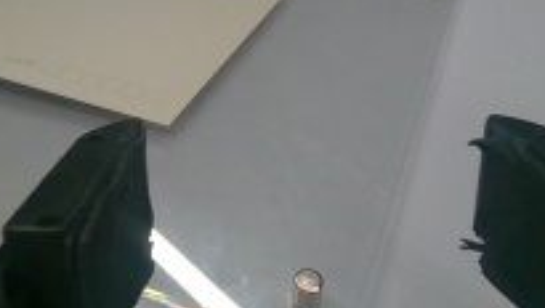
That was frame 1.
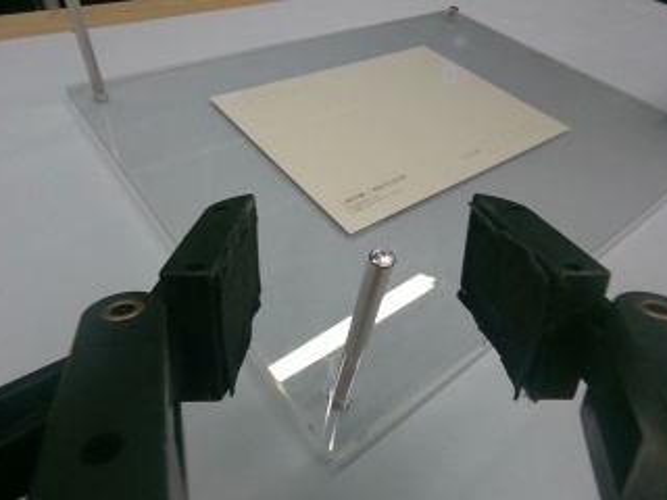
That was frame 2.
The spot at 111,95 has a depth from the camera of 261 millimetres.
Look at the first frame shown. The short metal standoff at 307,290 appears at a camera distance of 167 millimetres.
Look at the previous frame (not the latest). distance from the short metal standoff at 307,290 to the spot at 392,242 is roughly 35 millimetres
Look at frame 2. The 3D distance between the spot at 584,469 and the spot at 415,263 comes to 93 millimetres.
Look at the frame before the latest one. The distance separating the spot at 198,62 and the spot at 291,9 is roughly 71 millimetres.
